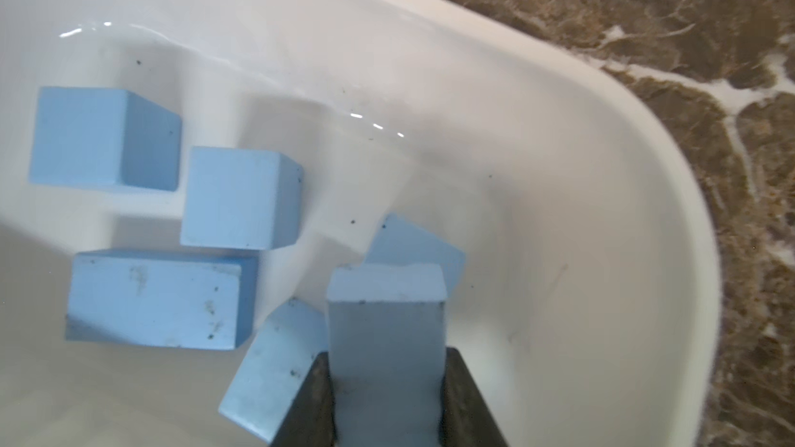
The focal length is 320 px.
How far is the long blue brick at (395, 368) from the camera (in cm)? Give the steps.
Actual size ≈ 2.7 cm
Edge pixels: (330, 368), (444, 368)
Size in pixels = 444 − 330 = 114 px
Distance from the camera = focal length × actual size ÷ size in pixels = 320 × 2.7 ÷ 114 = 7.6 cm
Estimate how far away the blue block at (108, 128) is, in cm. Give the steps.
Actual size ≈ 3.1 cm
Edge pixels: (102, 189), (112, 89)
Size in pixels = √((112 − 102)² + (189 − 89)²) = 100 px
Distance from the camera = focal length × actual size ÷ size in pixels = 320 × 3.1 ÷ 100 = 9.9 cm
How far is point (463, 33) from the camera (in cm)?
7.3
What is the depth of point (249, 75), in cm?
13.5
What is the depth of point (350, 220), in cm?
13.3
